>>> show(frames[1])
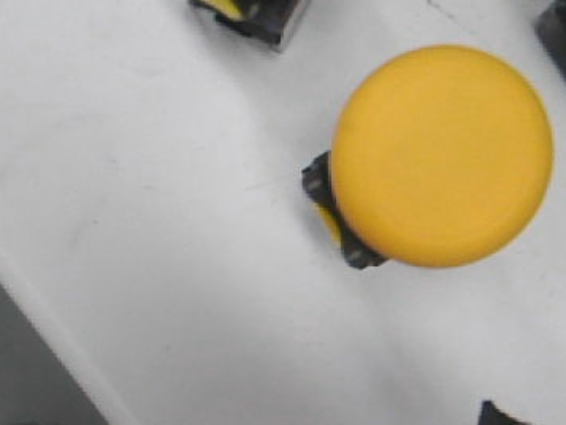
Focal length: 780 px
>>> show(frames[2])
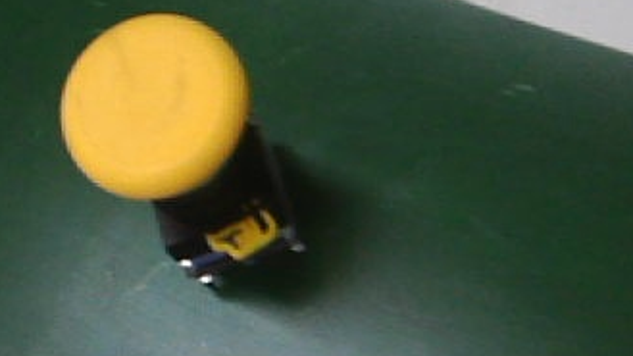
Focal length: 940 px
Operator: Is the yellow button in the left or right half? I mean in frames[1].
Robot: right
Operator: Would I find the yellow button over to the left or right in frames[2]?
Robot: left
